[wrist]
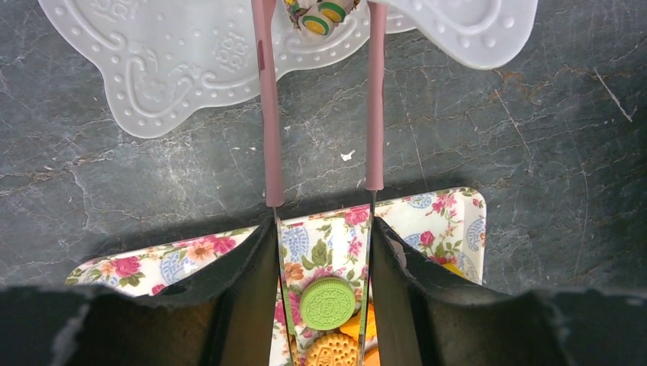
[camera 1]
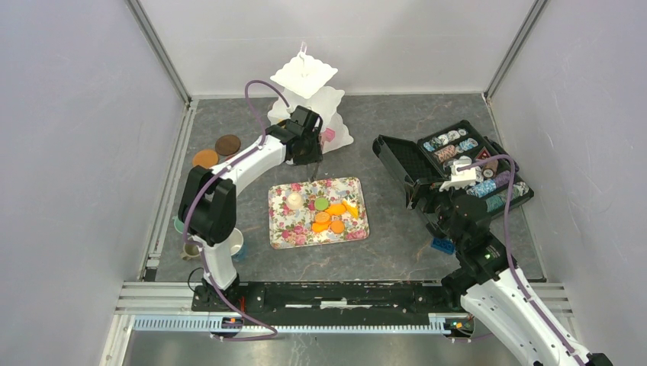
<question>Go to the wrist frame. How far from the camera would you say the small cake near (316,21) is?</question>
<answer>161 millimeters or so.</answer>
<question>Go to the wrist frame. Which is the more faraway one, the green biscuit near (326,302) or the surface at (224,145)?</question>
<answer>The green biscuit near (326,302) sits farther back.</answer>
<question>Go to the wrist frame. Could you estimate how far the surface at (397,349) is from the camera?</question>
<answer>Estimated at 88 millimeters.</answer>
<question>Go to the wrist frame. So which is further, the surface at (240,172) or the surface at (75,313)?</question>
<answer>The surface at (240,172) is the farther one.</answer>
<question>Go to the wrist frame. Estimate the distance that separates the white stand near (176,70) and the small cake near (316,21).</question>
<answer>About 82 millimeters, straight-line.</answer>
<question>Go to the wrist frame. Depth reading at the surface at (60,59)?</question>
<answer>Looks like 179 millimeters.</answer>
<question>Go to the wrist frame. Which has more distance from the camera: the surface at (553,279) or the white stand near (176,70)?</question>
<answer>The surface at (553,279), by depth.</answer>
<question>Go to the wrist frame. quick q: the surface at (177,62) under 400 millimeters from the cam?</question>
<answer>Yes.</answer>
